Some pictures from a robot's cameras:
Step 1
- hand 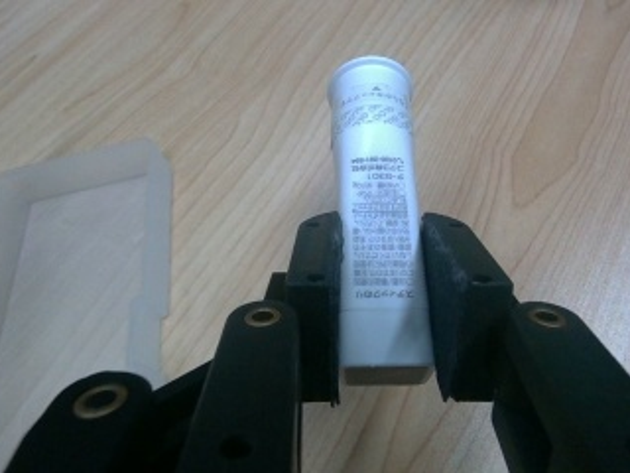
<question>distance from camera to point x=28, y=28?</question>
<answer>28.0 centimetres</answer>
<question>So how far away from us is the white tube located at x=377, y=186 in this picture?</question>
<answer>10.6 centimetres</answer>
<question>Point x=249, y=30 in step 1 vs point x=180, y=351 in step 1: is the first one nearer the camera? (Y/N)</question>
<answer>N</answer>
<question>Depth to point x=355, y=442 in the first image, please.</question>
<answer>13.0 centimetres</answer>
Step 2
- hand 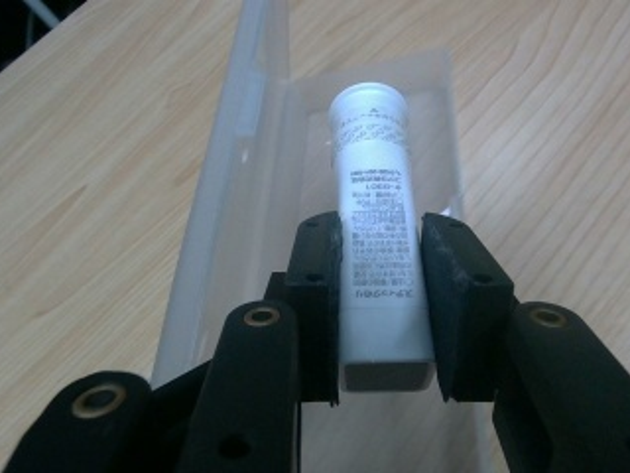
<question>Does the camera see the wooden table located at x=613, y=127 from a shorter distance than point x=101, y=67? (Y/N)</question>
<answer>Y</answer>
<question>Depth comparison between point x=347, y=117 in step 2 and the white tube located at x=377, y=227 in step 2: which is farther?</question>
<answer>point x=347, y=117 in step 2</answer>
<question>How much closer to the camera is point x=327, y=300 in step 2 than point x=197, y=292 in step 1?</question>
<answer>8.8 centimetres</answer>
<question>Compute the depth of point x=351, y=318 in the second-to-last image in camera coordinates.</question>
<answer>9.0 centimetres</answer>
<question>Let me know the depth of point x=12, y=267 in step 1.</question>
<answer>18.7 centimetres</answer>
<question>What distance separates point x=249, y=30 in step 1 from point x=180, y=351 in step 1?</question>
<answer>17.7 centimetres</answer>
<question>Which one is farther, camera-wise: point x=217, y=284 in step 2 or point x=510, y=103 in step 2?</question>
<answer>point x=510, y=103 in step 2</answer>
